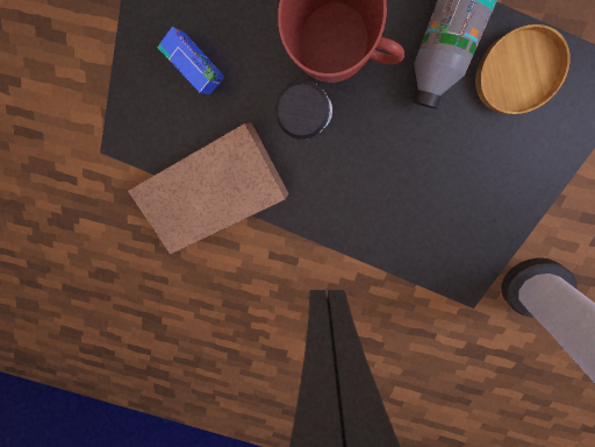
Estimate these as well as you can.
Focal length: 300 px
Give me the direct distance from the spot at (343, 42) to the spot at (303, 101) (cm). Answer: 15.3
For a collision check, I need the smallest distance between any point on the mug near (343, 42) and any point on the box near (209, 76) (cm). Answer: 10.1
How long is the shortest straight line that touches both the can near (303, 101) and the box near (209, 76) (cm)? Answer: 10.1
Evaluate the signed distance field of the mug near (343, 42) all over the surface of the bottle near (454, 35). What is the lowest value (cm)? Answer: 2.4
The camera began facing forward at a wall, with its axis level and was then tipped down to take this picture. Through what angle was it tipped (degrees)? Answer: 69
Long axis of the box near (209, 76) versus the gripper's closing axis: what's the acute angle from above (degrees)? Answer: 47
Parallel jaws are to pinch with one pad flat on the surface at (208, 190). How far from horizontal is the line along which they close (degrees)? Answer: 90
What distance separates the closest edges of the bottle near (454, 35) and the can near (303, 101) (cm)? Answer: 9.6
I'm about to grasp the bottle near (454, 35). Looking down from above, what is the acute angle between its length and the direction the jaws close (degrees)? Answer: 73
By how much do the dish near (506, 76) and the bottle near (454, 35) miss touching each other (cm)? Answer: 2.1
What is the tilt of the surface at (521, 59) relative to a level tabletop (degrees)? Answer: 0
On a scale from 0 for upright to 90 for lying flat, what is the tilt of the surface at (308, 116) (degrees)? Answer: 90
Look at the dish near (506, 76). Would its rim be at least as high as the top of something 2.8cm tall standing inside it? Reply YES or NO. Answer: NO
